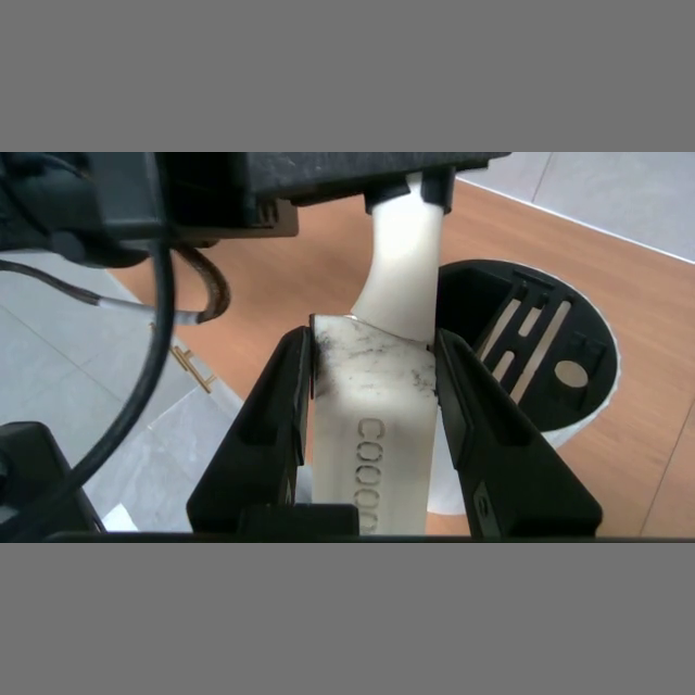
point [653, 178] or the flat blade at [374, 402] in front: The flat blade at [374, 402].
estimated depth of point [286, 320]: 0.517 m.
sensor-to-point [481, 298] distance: 0.266 m.
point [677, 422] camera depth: 0.380 m.
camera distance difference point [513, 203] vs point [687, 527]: 0.337 m.
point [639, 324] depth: 0.465 m.
